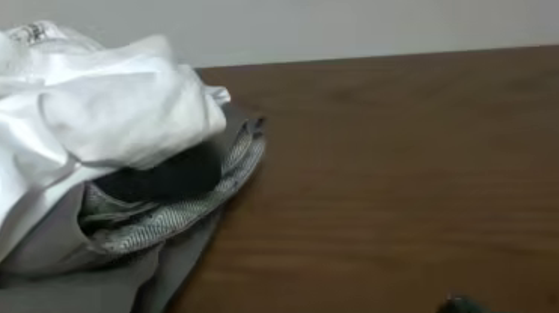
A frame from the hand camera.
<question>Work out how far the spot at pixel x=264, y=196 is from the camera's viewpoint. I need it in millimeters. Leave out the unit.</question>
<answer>401</answer>
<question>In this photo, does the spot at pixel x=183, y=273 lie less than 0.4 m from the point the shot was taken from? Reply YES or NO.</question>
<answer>YES</answer>
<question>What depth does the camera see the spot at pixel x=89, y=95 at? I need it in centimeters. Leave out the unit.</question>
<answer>24.7</answer>
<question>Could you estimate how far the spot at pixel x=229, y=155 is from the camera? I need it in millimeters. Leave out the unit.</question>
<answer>358</answer>
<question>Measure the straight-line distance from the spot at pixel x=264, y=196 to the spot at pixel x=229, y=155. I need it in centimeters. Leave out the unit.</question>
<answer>5.9</answer>
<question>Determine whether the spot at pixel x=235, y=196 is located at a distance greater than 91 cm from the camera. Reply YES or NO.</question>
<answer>NO</answer>
